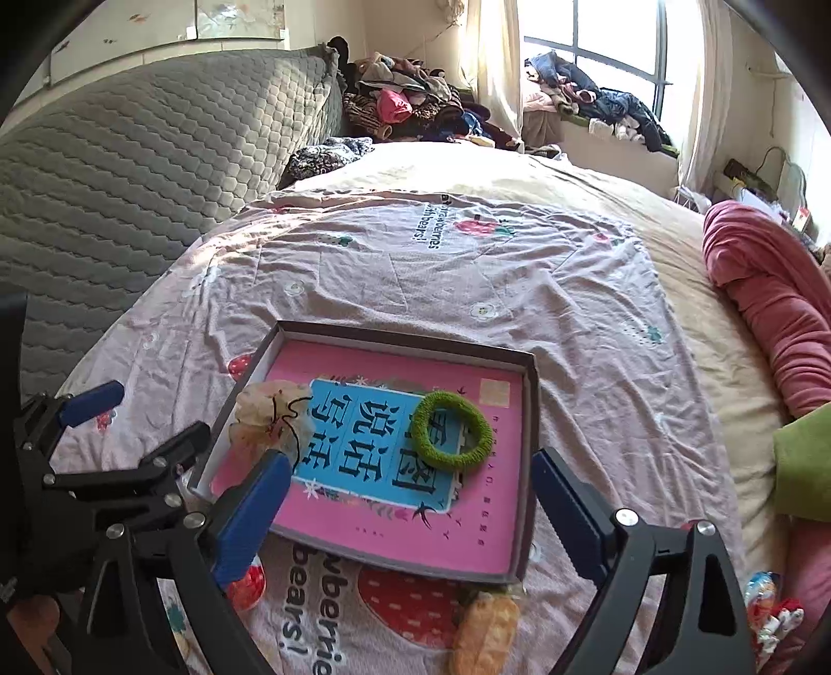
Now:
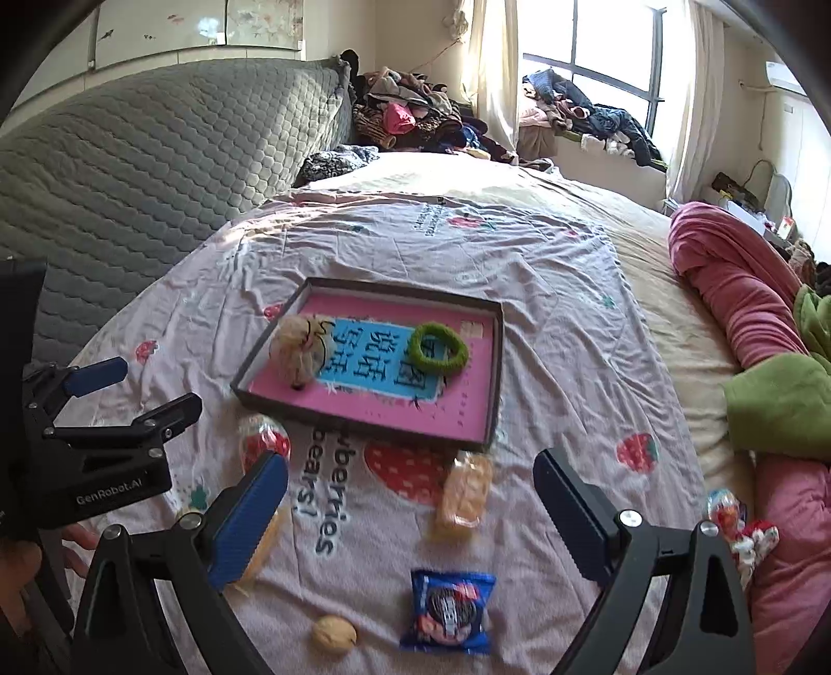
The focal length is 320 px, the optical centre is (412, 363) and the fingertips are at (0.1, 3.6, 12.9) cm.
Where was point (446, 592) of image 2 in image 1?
out of view
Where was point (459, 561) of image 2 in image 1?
out of view
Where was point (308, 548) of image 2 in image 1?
out of view
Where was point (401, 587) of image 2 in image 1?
out of view
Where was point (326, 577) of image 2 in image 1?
out of view
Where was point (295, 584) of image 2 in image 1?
out of view
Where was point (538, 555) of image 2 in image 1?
out of view
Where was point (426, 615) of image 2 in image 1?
out of view
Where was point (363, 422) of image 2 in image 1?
[354, 547]
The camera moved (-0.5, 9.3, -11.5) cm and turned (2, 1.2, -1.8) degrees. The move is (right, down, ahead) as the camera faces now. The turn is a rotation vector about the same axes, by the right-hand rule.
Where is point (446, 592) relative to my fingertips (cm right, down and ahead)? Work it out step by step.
Match in image 1: out of view, so can't triangulate
Depth by eye ≈ 20.2 cm
Right of the camera ≈ 2.6 cm
Down from the camera ≈ 17.9 cm
From the fingertips = (right, down, depth) − fingertips = (2.6, 17.9, 20.2) − (0.1, 3.6, 12.9) = (2.5, 14.3, 7.3) cm
Is that point where the fingertips would close? no
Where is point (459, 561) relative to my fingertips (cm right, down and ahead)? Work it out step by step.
Match in image 1: out of view, so can't triangulate
Depth by eye ≈ 23.8 cm
Right of the camera ≈ 4.1 cm
Down from the camera ≈ 17.3 cm
From the fingertips = (right, down, depth) − fingertips = (4.1, 17.3, 23.8) − (0.1, 3.6, 12.9) = (4.0, 13.7, 10.9) cm
Is that point where the fingertips would close? no
